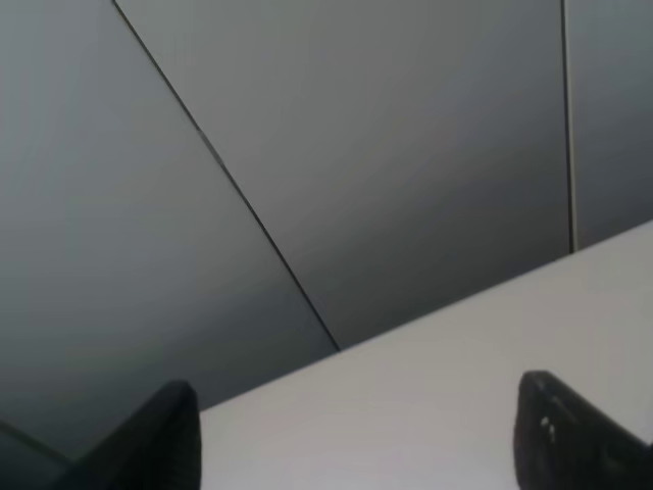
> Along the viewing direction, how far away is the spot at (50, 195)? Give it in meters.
0.643
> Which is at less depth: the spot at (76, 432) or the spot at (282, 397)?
spot at (282, 397)
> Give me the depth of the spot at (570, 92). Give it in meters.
0.737
